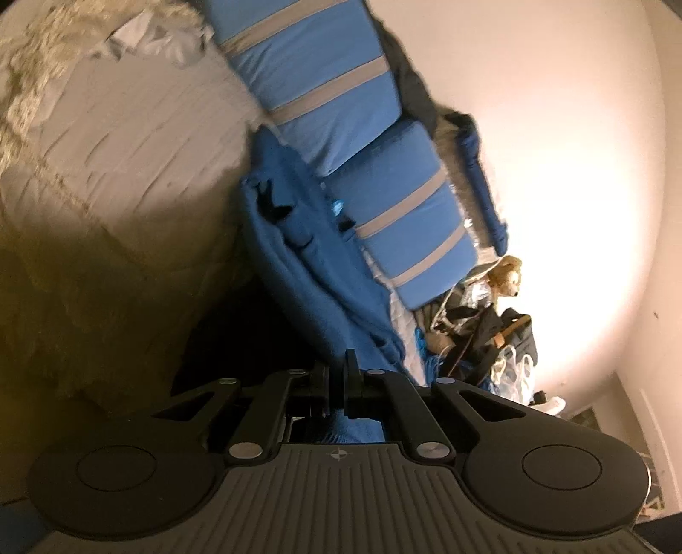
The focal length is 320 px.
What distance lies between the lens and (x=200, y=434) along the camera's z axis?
62mm

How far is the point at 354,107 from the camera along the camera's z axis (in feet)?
2.09

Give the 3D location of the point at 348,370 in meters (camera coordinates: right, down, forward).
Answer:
(0.004, 0.030, 0.111)

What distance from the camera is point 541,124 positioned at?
3.181 feet

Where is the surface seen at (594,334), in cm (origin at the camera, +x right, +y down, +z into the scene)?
(225.0, 41.7, 209.2)

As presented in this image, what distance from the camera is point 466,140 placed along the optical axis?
79.8 centimetres

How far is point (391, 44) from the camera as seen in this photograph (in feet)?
1.97

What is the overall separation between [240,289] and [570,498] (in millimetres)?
301

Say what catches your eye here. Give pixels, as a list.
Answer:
- blue garment (307, 277)

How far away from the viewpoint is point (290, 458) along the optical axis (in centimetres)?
5.9

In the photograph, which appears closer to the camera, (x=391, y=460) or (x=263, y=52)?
(x=391, y=460)

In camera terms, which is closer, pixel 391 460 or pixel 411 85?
pixel 391 460

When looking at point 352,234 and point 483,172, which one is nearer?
point 352,234

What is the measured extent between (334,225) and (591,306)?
2.22 m

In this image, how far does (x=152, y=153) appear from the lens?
238mm

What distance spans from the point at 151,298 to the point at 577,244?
6.253 feet

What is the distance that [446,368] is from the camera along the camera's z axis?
963 millimetres

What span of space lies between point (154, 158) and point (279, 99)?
17.27 inches
